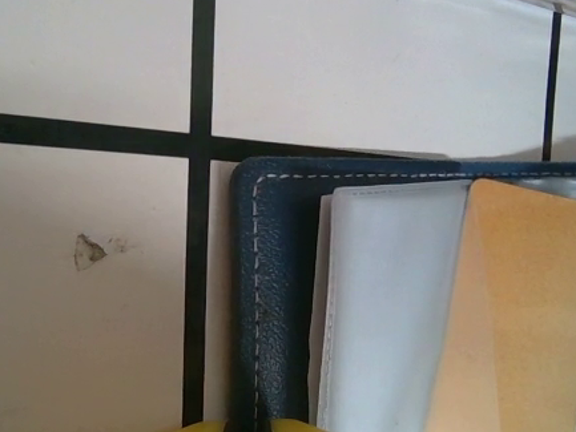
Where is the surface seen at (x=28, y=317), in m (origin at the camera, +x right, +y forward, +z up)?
(-0.037, 0.071, -0.014)

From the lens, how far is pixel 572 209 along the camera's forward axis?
4.92 inches

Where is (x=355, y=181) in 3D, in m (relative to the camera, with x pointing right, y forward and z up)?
(0.013, 0.102, 0.006)

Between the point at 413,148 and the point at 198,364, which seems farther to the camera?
the point at 413,148

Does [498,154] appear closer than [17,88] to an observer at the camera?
No

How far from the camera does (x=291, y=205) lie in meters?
0.094

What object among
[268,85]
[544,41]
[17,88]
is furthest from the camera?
[544,41]

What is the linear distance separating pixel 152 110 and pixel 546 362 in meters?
0.103

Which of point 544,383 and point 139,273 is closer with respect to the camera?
point 139,273

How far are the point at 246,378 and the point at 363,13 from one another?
7.2 cm

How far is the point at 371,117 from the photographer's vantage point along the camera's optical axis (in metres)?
0.107

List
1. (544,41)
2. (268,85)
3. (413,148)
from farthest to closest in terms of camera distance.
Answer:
1. (544,41)
2. (413,148)
3. (268,85)

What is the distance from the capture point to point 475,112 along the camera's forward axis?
126 millimetres

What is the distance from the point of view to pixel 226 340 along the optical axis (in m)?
0.090

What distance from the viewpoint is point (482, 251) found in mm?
118

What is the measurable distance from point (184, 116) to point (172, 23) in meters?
0.014

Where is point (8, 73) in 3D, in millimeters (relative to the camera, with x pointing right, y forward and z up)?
(-38, 69, 19)

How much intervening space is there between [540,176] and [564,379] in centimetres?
4.8

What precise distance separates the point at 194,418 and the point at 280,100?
0.057 metres

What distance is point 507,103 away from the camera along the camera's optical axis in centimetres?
13.3

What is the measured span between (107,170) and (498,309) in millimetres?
88

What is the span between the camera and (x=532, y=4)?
13.7cm

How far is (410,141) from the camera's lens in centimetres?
11.4
